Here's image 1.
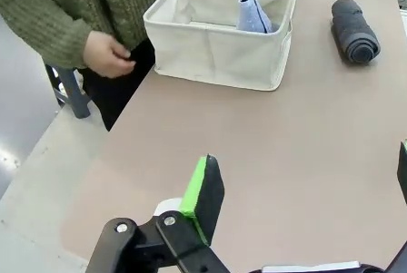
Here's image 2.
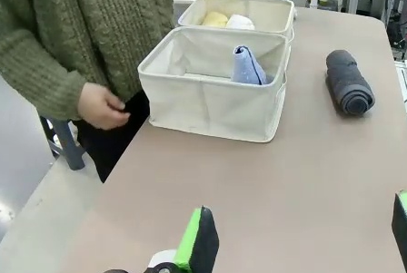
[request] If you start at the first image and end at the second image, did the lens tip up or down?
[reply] up
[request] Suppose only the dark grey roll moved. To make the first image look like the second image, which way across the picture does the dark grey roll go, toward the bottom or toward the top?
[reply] toward the bottom
